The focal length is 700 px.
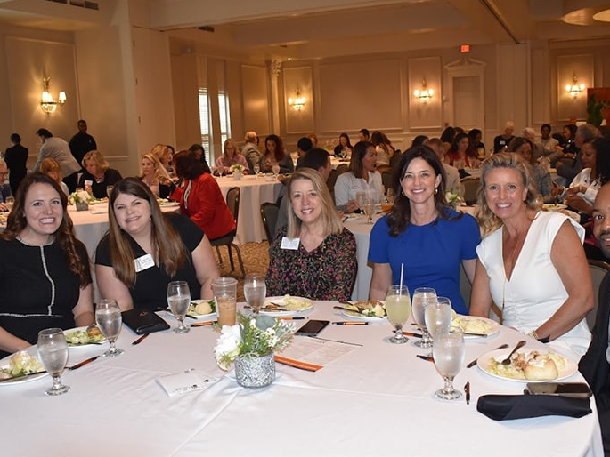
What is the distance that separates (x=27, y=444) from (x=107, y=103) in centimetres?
1148

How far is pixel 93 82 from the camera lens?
12446mm

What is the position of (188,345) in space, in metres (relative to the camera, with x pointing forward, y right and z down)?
(2.25, -0.38, 0.38)

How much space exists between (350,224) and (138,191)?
2340 mm

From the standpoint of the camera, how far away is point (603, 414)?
74.8 inches

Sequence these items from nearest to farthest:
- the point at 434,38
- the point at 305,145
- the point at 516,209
the point at 516,209
the point at 305,145
the point at 434,38

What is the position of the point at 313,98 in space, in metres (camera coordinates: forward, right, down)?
(19.63, 0.22, -3.65)

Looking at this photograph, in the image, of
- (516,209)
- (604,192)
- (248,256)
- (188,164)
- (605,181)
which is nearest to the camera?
(604,192)

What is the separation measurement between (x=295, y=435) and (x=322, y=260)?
1.69m

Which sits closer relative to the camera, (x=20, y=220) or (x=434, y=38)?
(x=20, y=220)

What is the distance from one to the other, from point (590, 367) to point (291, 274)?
1.47 meters

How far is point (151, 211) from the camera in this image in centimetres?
310

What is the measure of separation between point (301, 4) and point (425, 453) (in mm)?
10781

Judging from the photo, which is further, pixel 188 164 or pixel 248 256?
pixel 248 256

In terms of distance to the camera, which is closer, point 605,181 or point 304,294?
point 304,294

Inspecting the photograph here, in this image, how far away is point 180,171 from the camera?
6.34 meters

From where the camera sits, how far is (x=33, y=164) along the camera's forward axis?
11.7m

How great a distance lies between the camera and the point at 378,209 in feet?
17.5

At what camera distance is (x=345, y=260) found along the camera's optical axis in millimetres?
3231

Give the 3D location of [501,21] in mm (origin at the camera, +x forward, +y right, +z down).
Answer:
(13130, 3642, -3838)

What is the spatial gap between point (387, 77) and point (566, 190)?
45.1 feet

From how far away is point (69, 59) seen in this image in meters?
12.5

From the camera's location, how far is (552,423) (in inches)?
62.3
